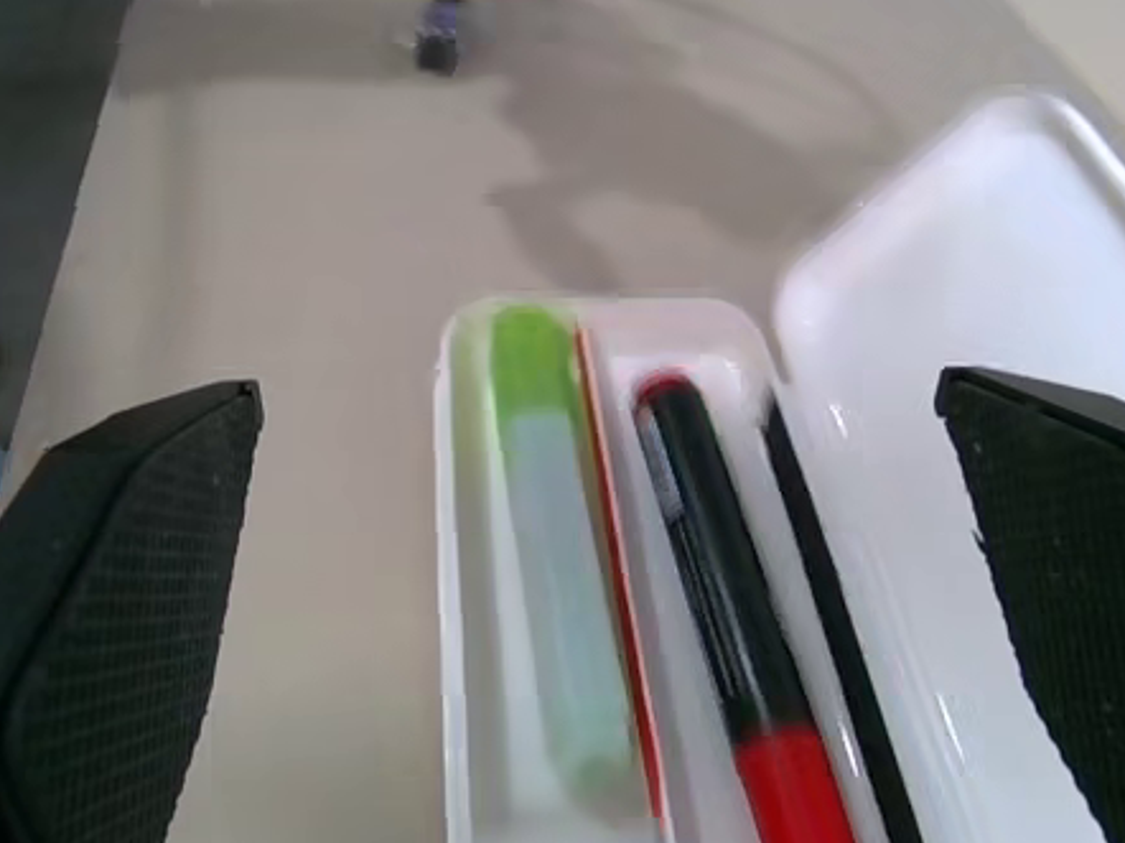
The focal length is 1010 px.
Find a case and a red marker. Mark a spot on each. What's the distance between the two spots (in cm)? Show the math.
Case: at (489, 841), depth ≈ 20.4 cm
Red marker: at (739, 658), depth ≈ 21.0 cm
Difference in the image plane ≈ 6.3 cm
Depth difference = 21.0 − 20.4 = 0.6 cm
Distance = √(difference in the image plane² + depth difference²) = √(6.3² + 0.6²) = 6.3 cm
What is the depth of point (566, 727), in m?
0.21
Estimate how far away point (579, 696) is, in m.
0.21
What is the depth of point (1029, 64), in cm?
43.0
